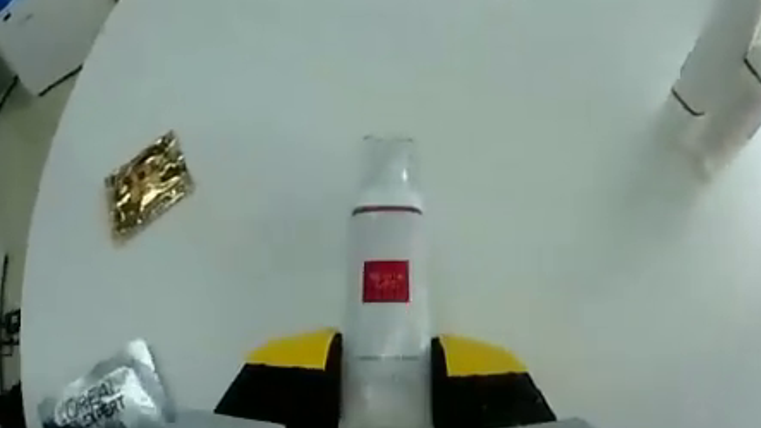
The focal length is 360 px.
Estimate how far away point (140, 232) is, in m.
0.176
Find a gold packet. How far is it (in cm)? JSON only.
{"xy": [155, 181], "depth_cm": 19.6}
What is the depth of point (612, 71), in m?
0.228
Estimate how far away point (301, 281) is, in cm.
15.9
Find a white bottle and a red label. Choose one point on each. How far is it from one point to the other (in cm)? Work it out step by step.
White bottle: pixel (387, 324), depth: about 10.1 cm
Red label: pixel (383, 275), depth: about 11.2 cm
Offset in the image plane: about 1.2 cm
Depth offset = 11.2 - 10.1 = 1.1 cm
Straight-line distance = sqrt(offset in the image plane^2 + depth offset^2) = sqrt(1.2^2 + 1.1^2) = 1.6 cm
